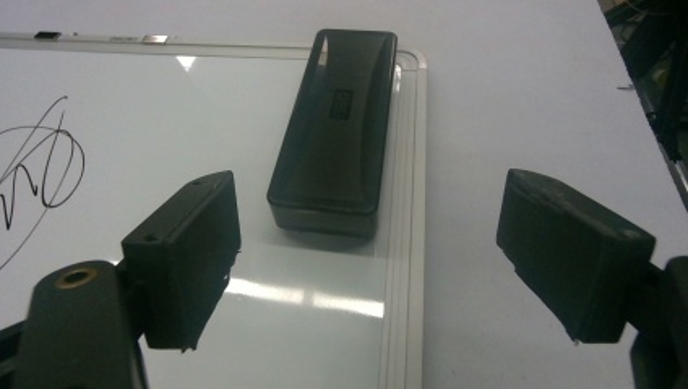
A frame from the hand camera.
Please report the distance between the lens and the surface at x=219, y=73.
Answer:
9.7 inches.
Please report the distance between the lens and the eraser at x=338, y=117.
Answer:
7.2 inches.
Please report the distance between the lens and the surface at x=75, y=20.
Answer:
12.0 inches.
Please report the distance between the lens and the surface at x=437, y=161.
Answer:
8.2 inches.
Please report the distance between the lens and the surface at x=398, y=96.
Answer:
8.9 inches.
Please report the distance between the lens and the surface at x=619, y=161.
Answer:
8.0 inches.
